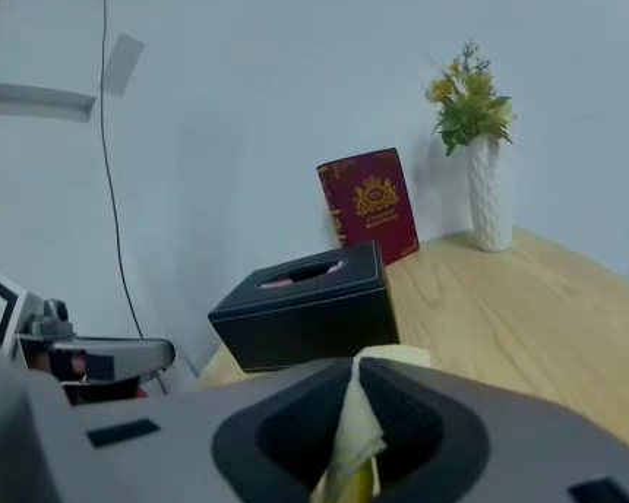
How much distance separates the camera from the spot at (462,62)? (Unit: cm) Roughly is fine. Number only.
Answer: 20
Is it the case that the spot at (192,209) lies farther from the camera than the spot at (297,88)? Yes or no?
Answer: yes
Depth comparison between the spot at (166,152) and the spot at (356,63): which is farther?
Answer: spot at (166,152)
